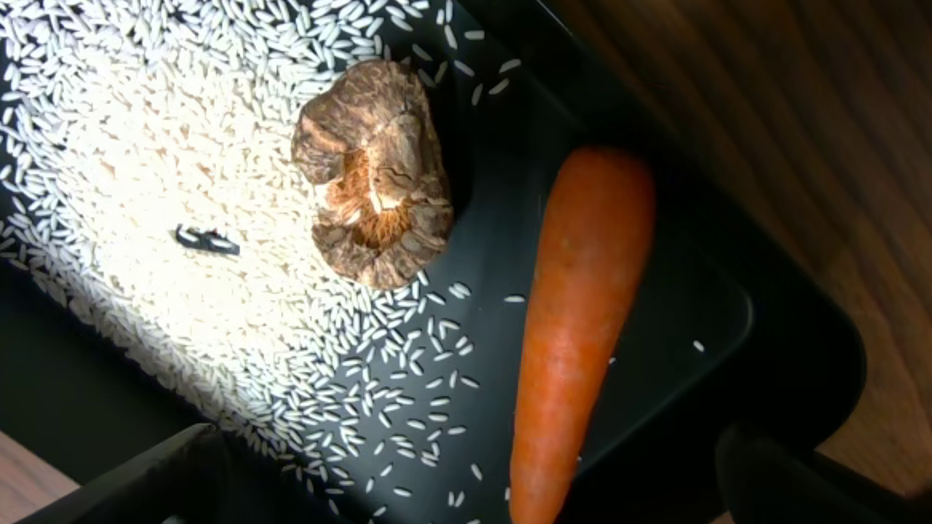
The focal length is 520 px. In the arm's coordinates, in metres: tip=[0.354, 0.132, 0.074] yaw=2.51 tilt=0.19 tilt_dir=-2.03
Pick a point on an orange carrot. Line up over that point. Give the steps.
Orange carrot: pixel (574, 329)
Where the gripper would land: (479, 300)
Offset right in the picture ≈ 0.028 m
Offset up in the picture ≈ 0.003 m
Picture right, in the arm's axes = (cos(yaw), sin(yaw)) = (cos(2.51), sin(2.51)) = (-0.807, 0.590)
Picture up, in the arm's axes = (-sin(yaw), cos(yaw)) = (-0.590, -0.807)
Move = offset right × picture right + offset up × picture up = 0.028 × (-0.807, 0.590) + 0.003 × (-0.590, -0.807) = (-0.024, 0.014) m
Goal = tip + move = (0.354, 0.132) + (-0.024, 0.014) = (0.330, 0.146) m
Distance to move = √((-0.024)² + 0.014²) = 0.028 m
Already lined up (within 0.02 m)? 0.028 ≥ 0.02, so no
